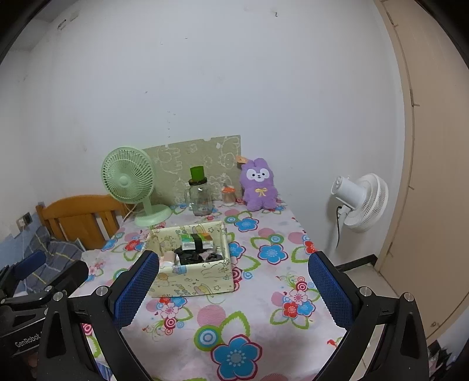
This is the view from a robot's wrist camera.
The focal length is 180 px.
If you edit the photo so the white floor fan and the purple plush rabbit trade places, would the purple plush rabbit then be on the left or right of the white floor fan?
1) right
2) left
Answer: 1) right
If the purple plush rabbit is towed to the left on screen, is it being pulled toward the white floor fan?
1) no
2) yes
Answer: 1) no
